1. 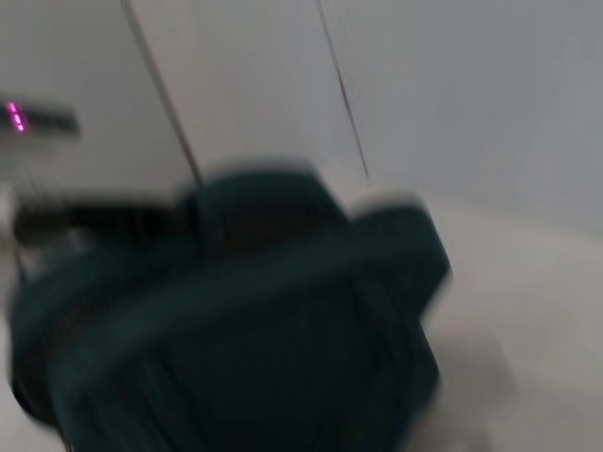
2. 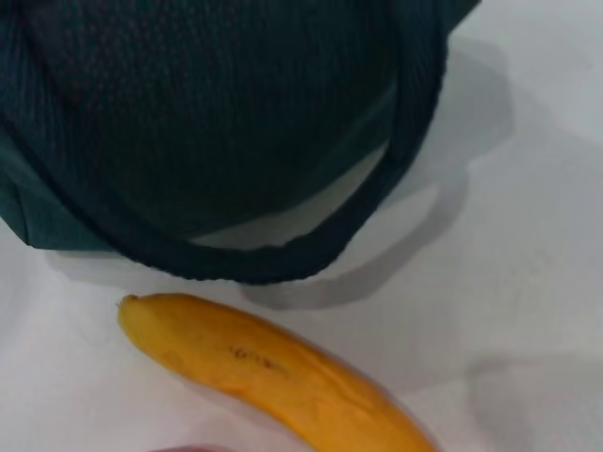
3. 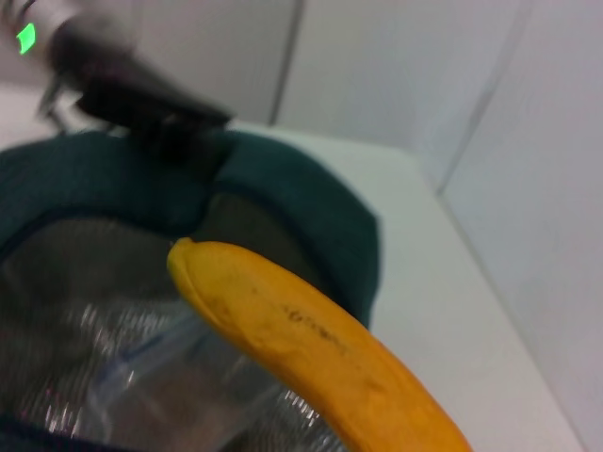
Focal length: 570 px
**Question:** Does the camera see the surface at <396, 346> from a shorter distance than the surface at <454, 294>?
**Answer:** yes

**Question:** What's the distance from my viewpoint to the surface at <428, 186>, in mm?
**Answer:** around 782 millimeters

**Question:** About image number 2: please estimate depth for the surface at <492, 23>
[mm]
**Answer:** around 372 millimeters

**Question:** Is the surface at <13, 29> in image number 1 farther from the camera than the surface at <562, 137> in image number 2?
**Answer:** yes

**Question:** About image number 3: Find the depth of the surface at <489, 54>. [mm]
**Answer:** around 612 millimeters

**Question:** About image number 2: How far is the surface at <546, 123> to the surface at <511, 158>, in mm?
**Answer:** around 32 millimeters

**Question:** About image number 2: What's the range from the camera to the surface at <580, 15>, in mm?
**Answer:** around 371 millimeters

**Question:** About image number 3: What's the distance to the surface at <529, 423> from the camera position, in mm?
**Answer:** around 511 millimeters

